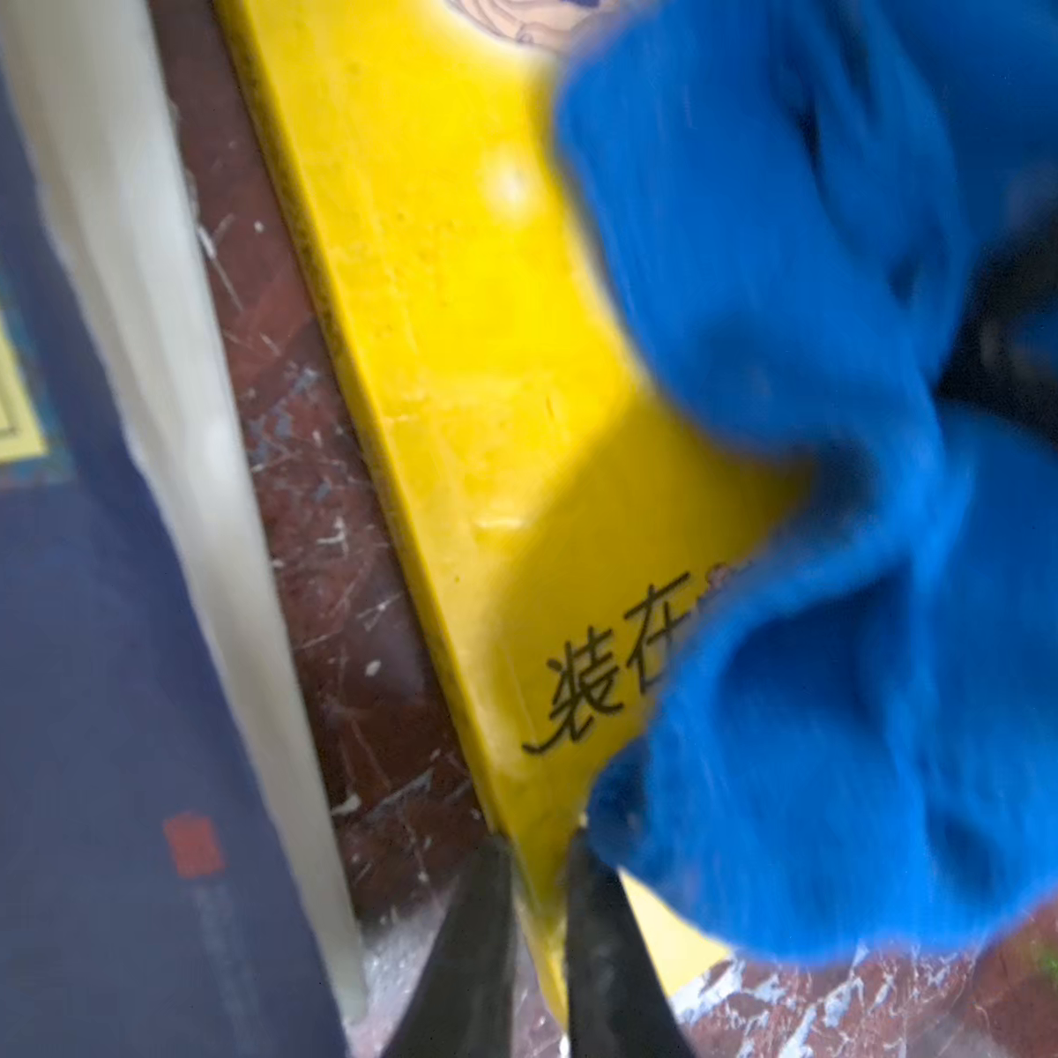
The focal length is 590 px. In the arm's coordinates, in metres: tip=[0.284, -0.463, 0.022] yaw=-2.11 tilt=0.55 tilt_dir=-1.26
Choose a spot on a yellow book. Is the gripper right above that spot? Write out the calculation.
Yellow book: at (474, 367)
Spot straight below the gripper: (535, 854)
Gap right in the picture ~ -0.011 m
Gap up in the picture ~ 0.073 m
Picture right, in the arm's axes = (cos(yaw), sin(yaw)) = (cos(-2.11), sin(-2.11)) = (-0.513, -0.858)
Picture up, in the arm's axes = (-sin(yaw), cos(yaw)) = (0.858, -0.513)
Move = gap right * picture right + gap up * picture up = -0.011 * (-0.513, -0.858) + 0.073 * (0.858, -0.513) = (0.068, -0.028) m
New position = tip + move = (0.284, -0.463) + (0.068, -0.028) = (0.352, -0.491) m
Distance to move = sqrt(0.068**2 + (-0.028)**2) = 0.074 m
Lined up (within 0.02 m)? 0.074 >= 0.02, so no
